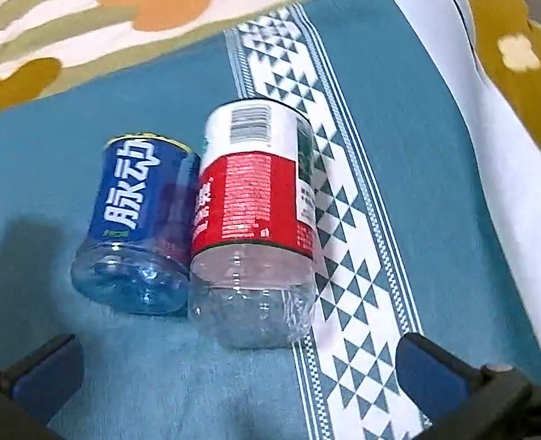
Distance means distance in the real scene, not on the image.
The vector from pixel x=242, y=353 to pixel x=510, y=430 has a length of 20.0 cm.
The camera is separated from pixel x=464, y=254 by 26.6 cm.
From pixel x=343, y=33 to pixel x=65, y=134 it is 23.2 cm.
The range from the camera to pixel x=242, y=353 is 26.2 cm.
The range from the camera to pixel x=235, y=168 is 24.5 cm.
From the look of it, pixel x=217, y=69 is 36.3 cm from the camera.
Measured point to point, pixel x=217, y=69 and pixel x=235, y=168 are 15.0 cm apart.
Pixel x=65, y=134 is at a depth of 35.8 cm.
